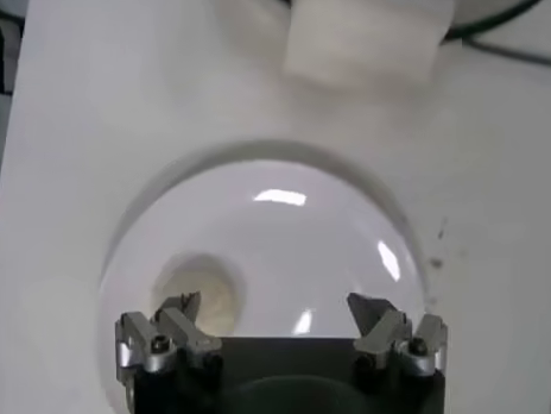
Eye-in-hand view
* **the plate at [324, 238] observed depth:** 0.392 m.
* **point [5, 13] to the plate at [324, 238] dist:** 0.865 m.
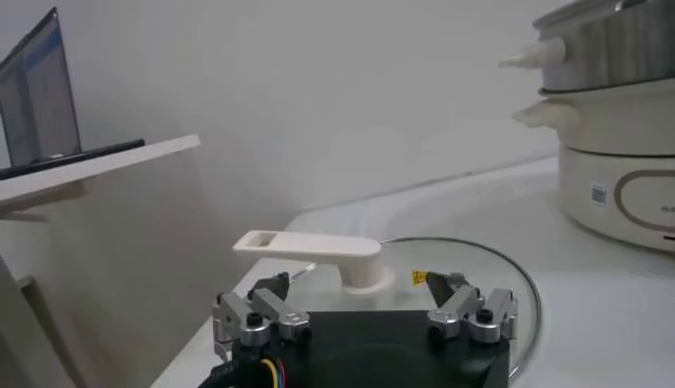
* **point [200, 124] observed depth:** 0.759 m.
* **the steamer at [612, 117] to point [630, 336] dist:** 0.166 m.
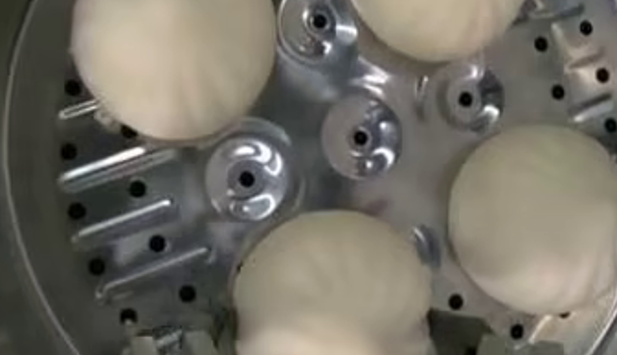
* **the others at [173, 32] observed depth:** 0.202 m.
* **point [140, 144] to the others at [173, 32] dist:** 0.054 m.
